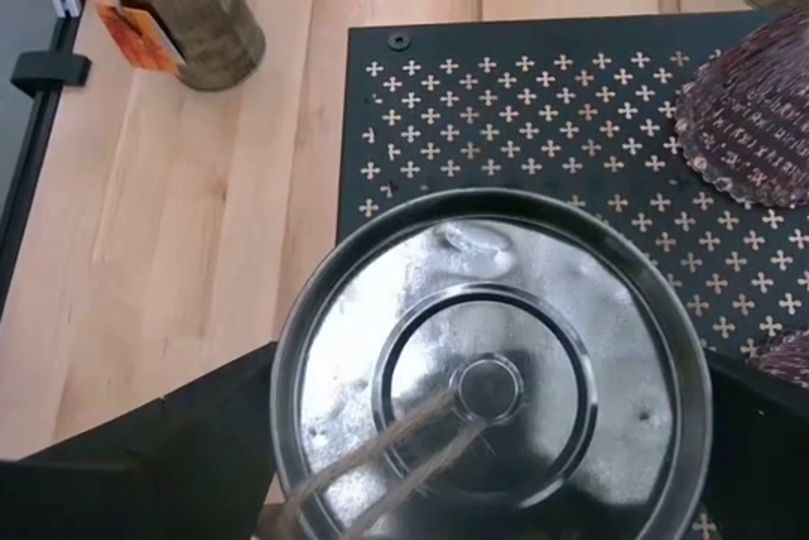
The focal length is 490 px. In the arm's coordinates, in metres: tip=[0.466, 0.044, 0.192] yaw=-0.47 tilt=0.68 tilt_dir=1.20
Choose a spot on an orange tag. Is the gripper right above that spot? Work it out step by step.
Orange tag: at (147, 50)
Going straight down, the gripper lands at: (478, 355)
Error right in the image: about -0.216 m
Error up in the image: about 0.229 m
Image right, in the arm's axes = (cos(yaw), sin(yaw)) = (cos(-0.47), sin(-0.47)) = (0.892, -0.453)
Image up, in the arm's axes = (-sin(yaw), cos(yaw)) = (0.453, 0.892)
Move = error right * image right + error up * image up = -0.216 * (0.892, -0.453) + 0.229 * (0.453, 0.892) = (-0.089, 0.302) m
New position = tip + move = (0.466, 0.044) + (-0.089, 0.302) = (0.377, 0.346) m
Distance to move = sqrt((-0.089)^2 + 0.302^2) = 0.315 m
Lined up (within 0.02 m)? 0.315 >= 0.02, so no
